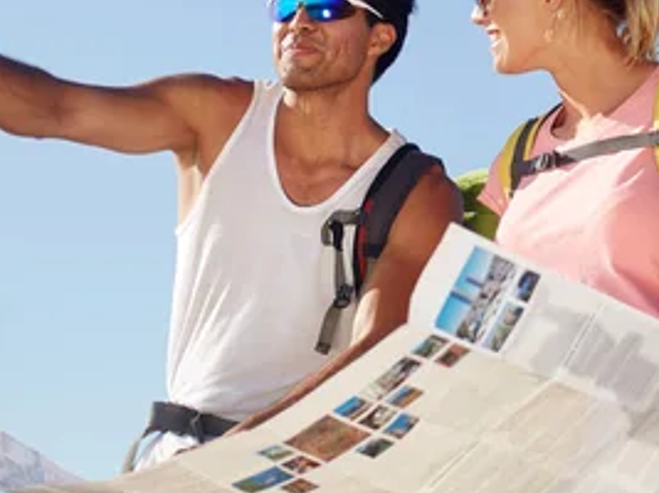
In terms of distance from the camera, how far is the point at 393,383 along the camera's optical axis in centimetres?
278

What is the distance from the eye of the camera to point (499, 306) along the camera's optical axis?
2641 mm

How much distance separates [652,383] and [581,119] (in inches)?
34.1

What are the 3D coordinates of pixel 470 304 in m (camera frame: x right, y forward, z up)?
(0.23, 2.63, -0.09)

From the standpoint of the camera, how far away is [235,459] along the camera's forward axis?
299cm

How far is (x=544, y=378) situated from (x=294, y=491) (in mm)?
565

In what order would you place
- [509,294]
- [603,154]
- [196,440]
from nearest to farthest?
[509,294] → [603,154] → [196,440]

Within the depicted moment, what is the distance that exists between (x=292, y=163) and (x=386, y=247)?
0.44 meters

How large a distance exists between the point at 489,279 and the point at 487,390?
0.88ft

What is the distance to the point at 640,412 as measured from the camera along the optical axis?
284 centimetres

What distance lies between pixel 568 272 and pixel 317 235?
41.7 inches

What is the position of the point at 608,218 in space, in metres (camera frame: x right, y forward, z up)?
(0.55, 3.20, 0.06)

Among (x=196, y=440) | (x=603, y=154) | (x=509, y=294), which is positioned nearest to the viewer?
(x=509, y=294)

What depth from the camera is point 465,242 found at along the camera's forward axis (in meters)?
2.56

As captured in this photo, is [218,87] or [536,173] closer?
[536,173]

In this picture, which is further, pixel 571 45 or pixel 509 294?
pixel 571 45

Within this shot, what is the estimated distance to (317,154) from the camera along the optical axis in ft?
14.4

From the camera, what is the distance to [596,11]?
3.52m

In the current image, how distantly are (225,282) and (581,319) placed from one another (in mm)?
1628

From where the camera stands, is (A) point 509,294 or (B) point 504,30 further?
(B) point 504,30

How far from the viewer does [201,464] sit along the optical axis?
9.89 ft

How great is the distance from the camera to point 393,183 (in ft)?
13.7

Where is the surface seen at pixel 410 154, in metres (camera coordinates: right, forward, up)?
(0.22, 4.33, 0.25)
